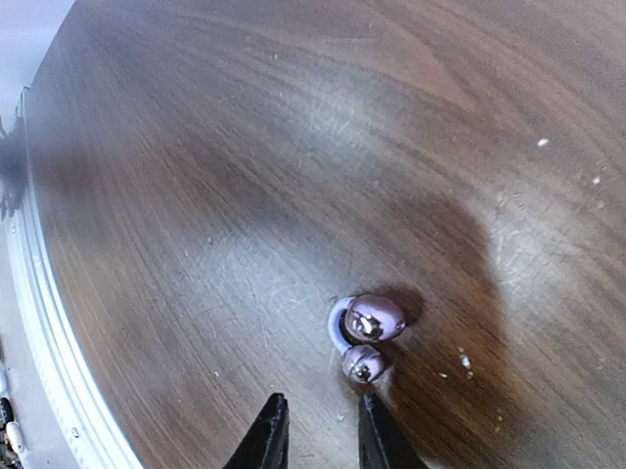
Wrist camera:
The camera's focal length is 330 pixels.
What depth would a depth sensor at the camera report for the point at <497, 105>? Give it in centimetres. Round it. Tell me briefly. Roughly 10 cm from the viewpoint.
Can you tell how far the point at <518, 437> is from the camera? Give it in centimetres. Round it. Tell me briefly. 8 cm or so.
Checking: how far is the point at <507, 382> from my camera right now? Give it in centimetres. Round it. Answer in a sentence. I'd say 9 cm.
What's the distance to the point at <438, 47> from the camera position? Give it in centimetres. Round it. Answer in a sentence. The camera is 11 cm from the point at <438, 47>.
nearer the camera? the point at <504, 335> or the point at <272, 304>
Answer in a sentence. The point at <504, 335> is nearer the lens.
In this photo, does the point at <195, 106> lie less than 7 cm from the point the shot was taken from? no
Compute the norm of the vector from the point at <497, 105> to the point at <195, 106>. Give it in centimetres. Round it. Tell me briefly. Around 14 cm.
